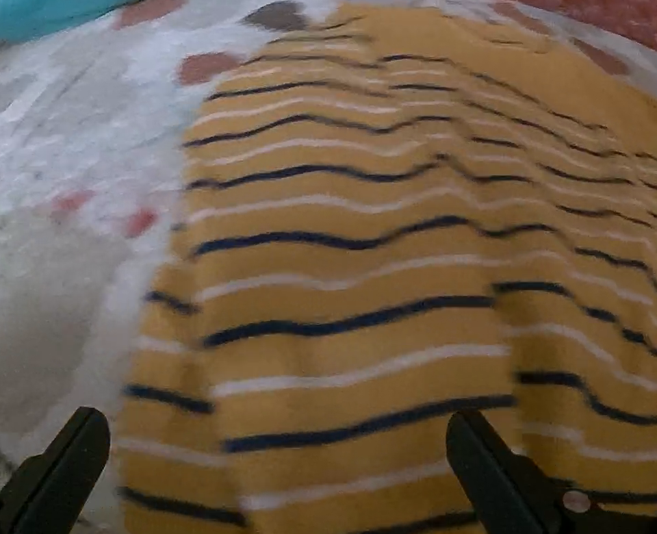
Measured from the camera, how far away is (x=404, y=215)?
0.19 metres

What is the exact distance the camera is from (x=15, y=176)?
227 millimetres

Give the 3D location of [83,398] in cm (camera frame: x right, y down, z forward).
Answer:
(-10.3, 5.5, 15.0)

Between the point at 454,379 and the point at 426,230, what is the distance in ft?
0.22

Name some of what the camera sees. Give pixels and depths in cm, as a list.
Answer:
- white patterned quilt [7,185]: 22.1 cm

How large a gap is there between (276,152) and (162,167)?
0.257 ft

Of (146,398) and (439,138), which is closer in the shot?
(146,398)

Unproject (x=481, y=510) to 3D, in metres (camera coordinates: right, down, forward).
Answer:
(0.037, 0.055, 0.082)

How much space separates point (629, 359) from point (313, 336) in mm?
153

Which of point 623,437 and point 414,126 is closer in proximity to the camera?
point 623,437

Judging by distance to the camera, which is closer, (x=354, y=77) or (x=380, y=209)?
(x=380, y=209)

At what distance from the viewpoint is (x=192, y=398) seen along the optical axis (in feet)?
0.49

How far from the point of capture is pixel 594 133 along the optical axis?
28.5 centimetres

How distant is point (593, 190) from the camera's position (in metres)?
0.23

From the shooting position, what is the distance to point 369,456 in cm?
13.3

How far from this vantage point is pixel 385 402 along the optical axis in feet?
0.47

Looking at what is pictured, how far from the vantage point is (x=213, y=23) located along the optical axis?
37.0 centimetres

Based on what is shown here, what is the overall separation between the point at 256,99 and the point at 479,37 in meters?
0.24
